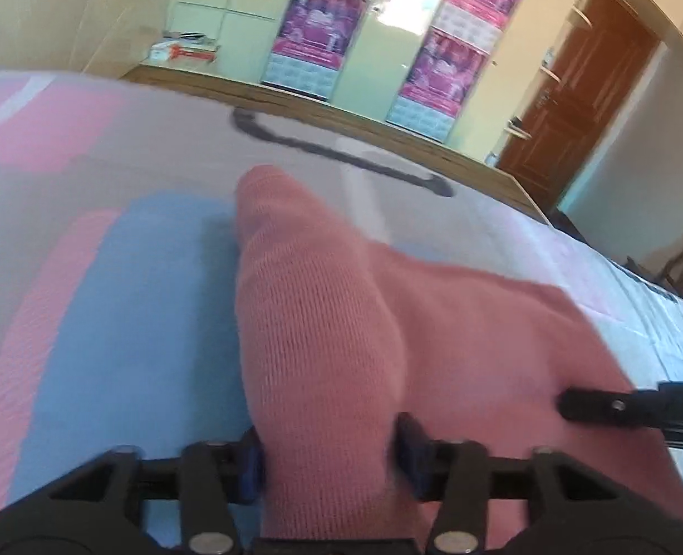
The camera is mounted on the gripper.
[request] Estimate the camera's range to the surface at (414, 106). Tell me briefly.
[reply] The surface at (414, 106) is at a depth of 7.6 ft.
[request] At which pixel can you see the brown door, and how far away, in feet?
[reply] (584, 88), 8.8 ft
[request] Find the wooden footboard. Give the pixel, then the depth in feet.
[reply] (346, 125), 5.5 ft
[request] Distance to the surface at (255, 162) exceeds distance to the patterned bedsheet located at (66, 261) by how much? Answer in a sentence.
[reply] The camera's distance to the surface at (255, 162) is greater than its distance to the patterned bedsheet located at (66, 261) by 0.5 ft.
